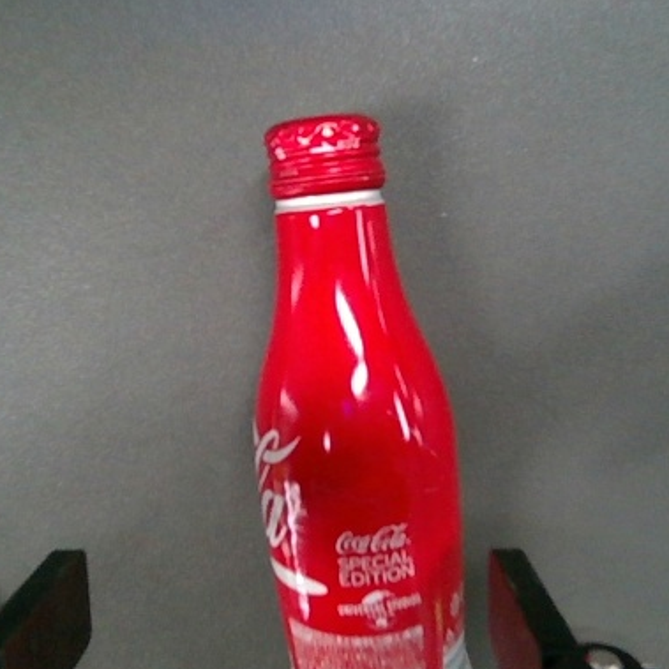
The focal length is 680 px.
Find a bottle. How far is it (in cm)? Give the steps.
Position in the image: (353, 420)
Endpoints: (255, 443), (452, 428)
Size in pixels = √((452 − 255)² + (443 − 428)²) = 198 px
Actual size ≈ 4.8 cm
Depth = focal length × actual size / size in pixels = 680 × 4.8 / 198 = 16.5 cm
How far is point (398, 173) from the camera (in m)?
0.190
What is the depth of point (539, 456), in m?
0.203
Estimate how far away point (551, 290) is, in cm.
19.4
